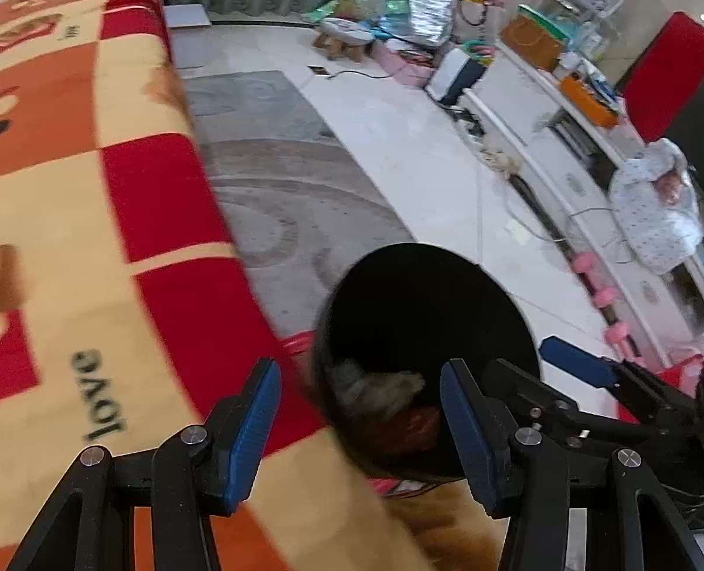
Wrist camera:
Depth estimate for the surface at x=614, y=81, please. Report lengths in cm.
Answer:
117.6 centimetres
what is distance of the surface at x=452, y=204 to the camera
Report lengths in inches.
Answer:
46.3 inches
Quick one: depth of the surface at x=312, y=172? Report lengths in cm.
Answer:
100.7 centimetres
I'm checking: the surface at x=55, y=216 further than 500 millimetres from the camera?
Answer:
no
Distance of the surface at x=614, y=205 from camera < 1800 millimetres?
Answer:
yes
